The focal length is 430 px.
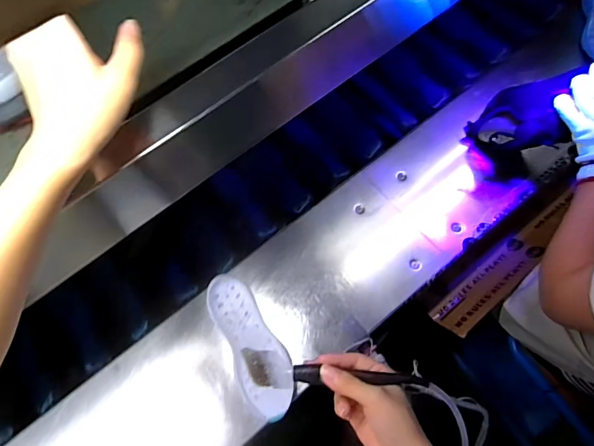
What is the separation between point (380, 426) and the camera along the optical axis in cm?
38.2

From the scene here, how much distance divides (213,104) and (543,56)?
0.832m

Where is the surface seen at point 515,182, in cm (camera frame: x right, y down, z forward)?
(40.7, -7.5, 79.9)

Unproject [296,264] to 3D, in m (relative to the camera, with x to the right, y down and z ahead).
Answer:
(-0.001, 0.075, 0.779)

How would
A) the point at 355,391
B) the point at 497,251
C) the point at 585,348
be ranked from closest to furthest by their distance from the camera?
the point at 355,391 → the point at 585,348 → the point at 497,251

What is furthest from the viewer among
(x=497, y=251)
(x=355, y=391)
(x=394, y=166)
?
(x=497, y=251)

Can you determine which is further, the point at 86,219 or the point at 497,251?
the point at 497,251

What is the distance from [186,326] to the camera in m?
0.720

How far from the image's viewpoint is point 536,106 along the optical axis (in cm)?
69.6

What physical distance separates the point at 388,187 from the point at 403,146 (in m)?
0.086

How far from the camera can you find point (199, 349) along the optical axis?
70.6 centimetres

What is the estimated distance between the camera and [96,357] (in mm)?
754

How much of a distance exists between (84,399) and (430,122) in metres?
0.819

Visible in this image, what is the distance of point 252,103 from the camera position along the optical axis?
0.831 m

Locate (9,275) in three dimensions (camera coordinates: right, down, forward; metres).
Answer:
(-0.188, 0.034, 0.280)

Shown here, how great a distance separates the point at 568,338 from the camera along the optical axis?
0.703m

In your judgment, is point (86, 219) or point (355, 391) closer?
point (355, 391)

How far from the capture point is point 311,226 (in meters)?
0.800

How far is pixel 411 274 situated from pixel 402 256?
35 mm

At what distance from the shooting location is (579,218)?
2.056ft

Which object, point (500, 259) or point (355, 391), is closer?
point (355, 391)

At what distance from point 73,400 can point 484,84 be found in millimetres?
987

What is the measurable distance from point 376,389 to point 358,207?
449 millimetres
